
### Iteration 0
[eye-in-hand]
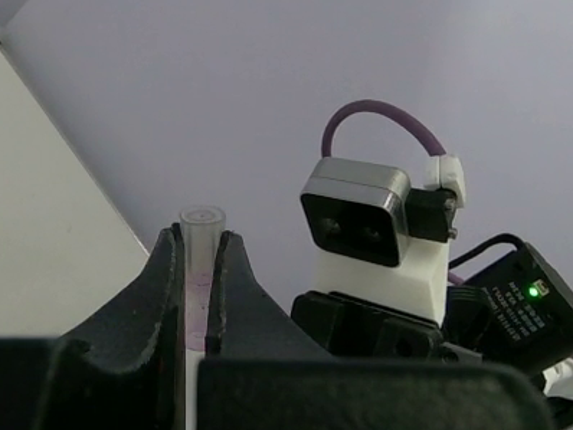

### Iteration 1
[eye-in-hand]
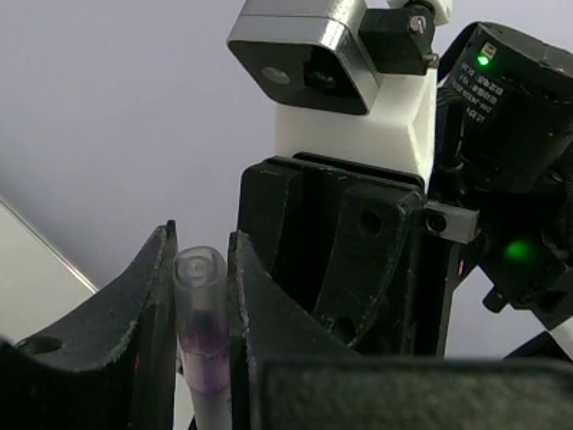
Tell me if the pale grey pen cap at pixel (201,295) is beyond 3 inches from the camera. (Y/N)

Y

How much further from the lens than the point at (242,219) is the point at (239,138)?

Roughly 20.1 inches farther from the camera.

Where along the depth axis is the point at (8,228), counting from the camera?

27.1 inches from the camera.

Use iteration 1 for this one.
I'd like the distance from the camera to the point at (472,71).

Looks like 8.9 inches.

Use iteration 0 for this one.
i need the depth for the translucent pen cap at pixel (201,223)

It's roughly 5.5 inches from the lens.

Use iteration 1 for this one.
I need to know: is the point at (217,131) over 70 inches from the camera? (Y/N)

N

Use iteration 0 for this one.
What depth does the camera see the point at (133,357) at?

Somewhere near 2.7 inches.

